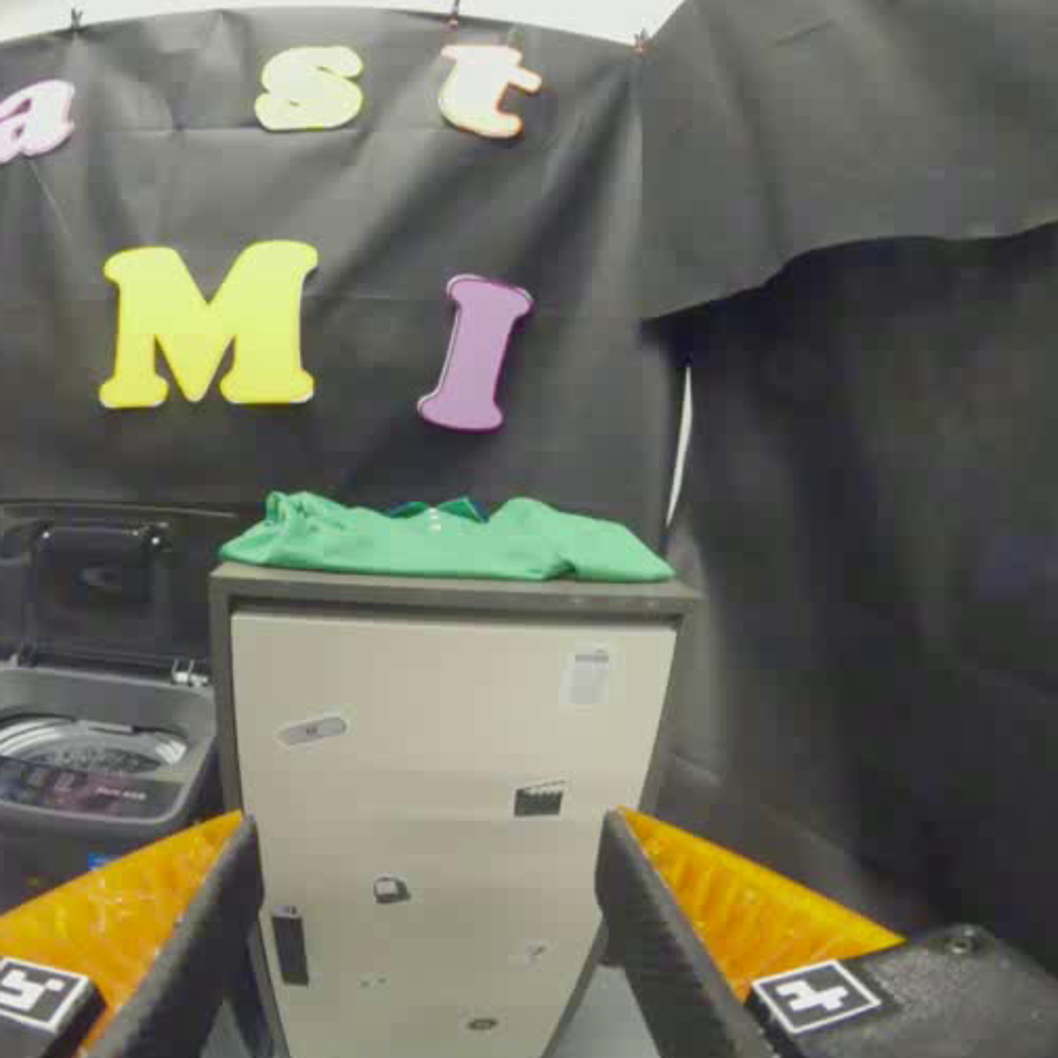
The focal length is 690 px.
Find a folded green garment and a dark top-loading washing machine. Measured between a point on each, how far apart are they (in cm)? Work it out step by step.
Folded green garment: pixel (446, 538), depth ≈ 66.1 cm
Dark top-loading washing machine: pixel (36, 784), depth ≈ 58.3 cm
Difference across the image ≈ 50.1 cm
Depth difference = 66.1 - 58.3 = 7.8 cm
Distance = √(difference across the image² + depth difference²) = √(50.1² + 7.8²) = 50.7 cm
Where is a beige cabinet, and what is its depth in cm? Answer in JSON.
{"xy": [435, 826], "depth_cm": 58.9}
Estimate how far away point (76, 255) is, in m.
0.92
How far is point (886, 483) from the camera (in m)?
0.64
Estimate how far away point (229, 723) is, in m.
0.55
